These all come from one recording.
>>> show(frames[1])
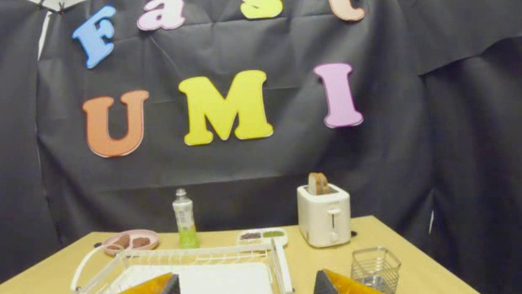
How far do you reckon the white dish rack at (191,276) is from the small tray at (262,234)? 12.7 inches
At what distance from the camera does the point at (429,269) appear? 18.1 inches
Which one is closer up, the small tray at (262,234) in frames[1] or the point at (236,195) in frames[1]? the small tray at (262,234) in frames[1]
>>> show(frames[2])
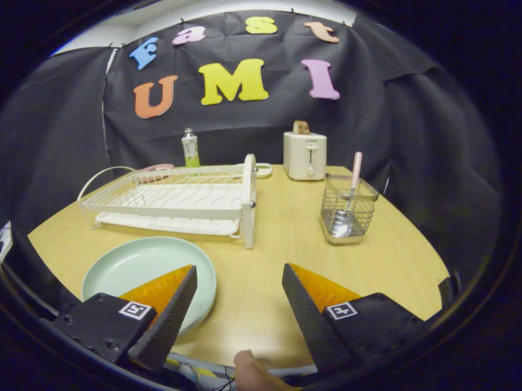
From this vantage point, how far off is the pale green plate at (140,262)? 7.9 inches
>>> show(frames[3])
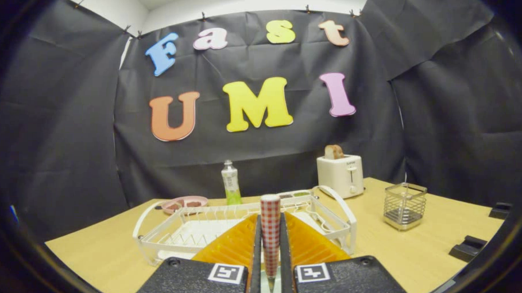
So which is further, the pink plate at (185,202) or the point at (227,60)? the point at (227,60)
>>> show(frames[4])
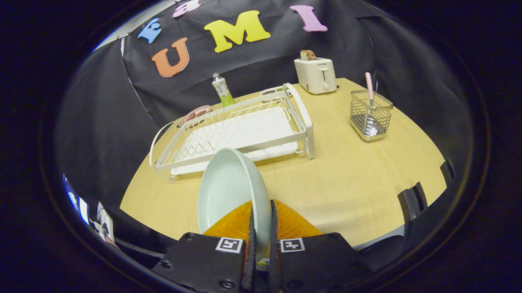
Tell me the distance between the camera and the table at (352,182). 8.0 inches
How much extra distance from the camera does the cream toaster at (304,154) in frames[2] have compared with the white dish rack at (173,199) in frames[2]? 3.8 inches
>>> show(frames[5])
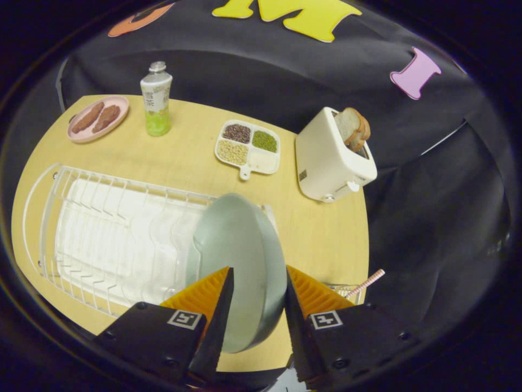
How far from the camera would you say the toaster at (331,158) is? 13.5 inches
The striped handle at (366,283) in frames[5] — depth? 9.4 inches
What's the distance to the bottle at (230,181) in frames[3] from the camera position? 26.4 inches
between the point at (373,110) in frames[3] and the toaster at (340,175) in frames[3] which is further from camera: the point at (373,110) in frames[3]
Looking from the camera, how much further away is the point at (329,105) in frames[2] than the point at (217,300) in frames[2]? 21.5 inches
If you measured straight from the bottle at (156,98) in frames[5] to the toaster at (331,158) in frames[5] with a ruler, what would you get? 15.3 inches
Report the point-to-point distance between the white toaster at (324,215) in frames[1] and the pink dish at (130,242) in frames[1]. 26.2 inches
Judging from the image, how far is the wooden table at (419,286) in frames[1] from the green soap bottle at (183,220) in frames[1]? 26.4 inches
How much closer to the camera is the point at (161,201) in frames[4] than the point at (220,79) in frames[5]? 3.8 inches
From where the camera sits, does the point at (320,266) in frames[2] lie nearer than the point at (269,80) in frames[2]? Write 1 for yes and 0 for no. 1
